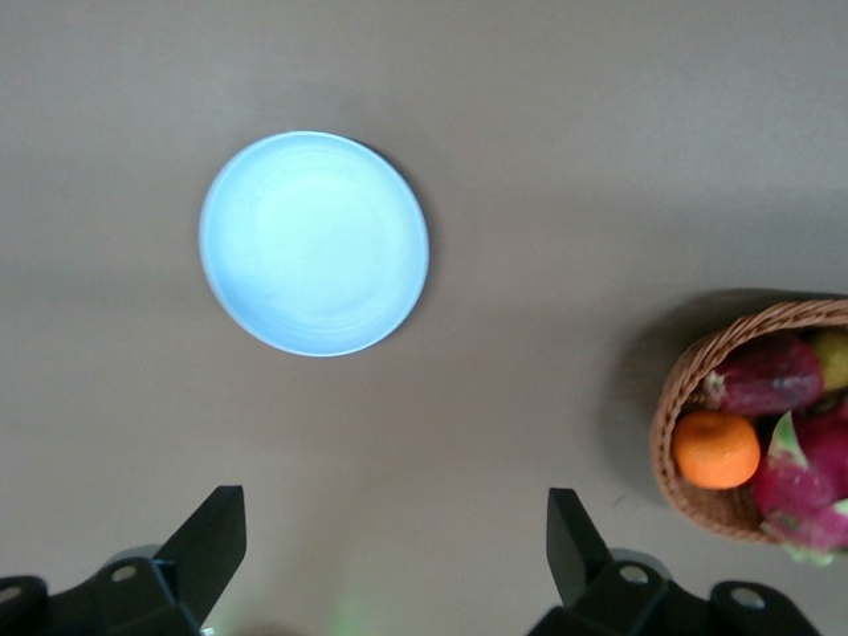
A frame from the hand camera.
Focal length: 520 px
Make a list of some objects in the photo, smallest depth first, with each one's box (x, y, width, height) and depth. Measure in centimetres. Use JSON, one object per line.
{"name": "pink dragon fruit", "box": [751, 401, 97, 165], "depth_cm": 42.4}
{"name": "orange fruit", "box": [672, 411, 89, 78], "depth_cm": 44.0}
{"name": "light blue plate", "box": [199, 131, 230, 225], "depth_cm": 46.8}
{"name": "brown wicker basket", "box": [651, 299, 197, 244], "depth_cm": 48.7}

